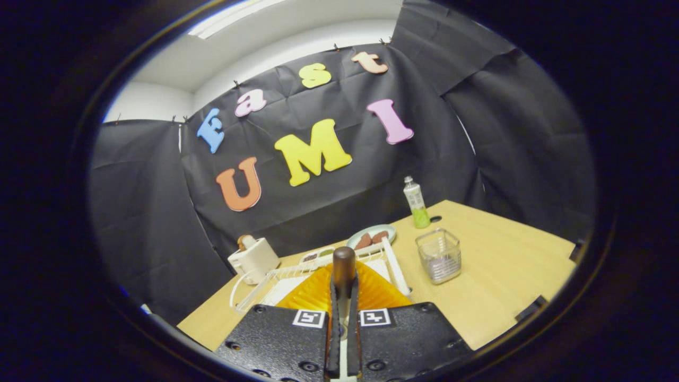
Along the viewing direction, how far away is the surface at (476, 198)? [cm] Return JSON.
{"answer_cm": 82}
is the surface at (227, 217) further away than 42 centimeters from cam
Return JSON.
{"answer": true}
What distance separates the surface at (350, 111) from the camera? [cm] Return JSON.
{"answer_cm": 83}
